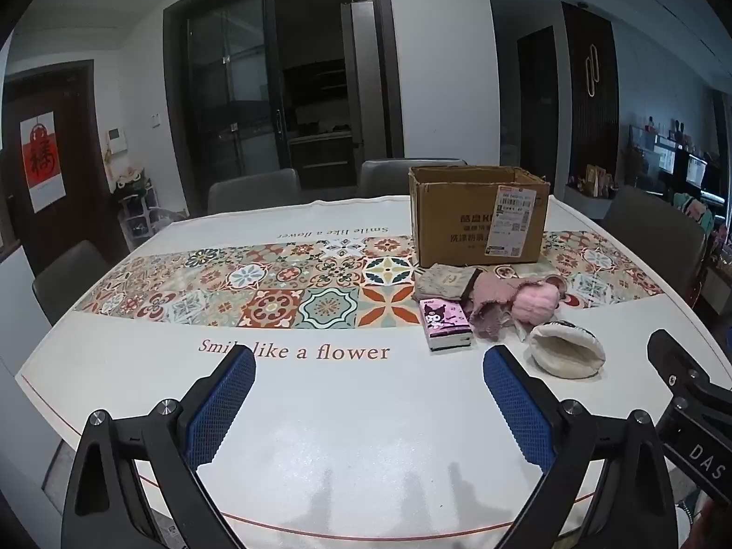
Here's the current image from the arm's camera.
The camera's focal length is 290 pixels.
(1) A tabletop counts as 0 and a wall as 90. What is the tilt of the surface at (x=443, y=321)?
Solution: 1 deg
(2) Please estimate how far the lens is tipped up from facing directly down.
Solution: 58 deg
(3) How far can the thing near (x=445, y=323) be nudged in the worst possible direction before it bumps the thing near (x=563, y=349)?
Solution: 2.6 inches
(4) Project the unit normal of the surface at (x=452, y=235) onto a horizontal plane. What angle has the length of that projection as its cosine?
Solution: 1 deg
